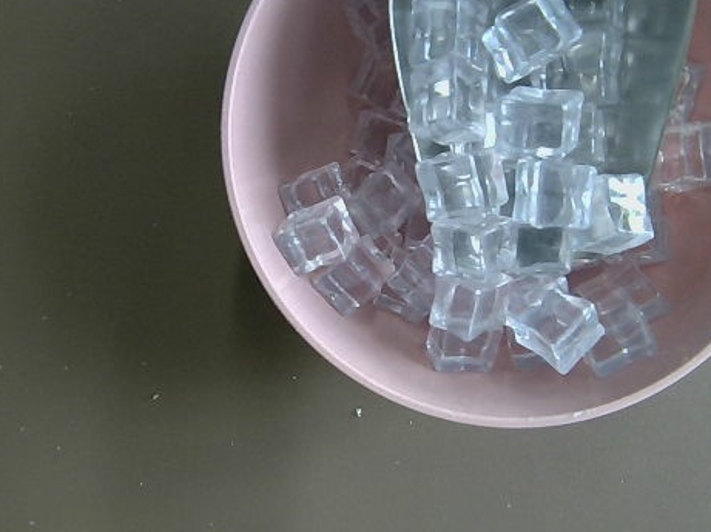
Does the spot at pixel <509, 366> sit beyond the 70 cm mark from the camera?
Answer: No
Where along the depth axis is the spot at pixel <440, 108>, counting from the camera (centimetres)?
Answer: 25 cm
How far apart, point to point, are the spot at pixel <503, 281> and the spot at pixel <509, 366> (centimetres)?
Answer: 4 cm
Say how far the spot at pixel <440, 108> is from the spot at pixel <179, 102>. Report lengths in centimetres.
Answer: 15 cm
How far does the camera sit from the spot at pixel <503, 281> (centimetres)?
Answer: 26 cm
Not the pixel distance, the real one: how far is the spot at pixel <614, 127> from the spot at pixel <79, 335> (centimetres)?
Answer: 26 cm
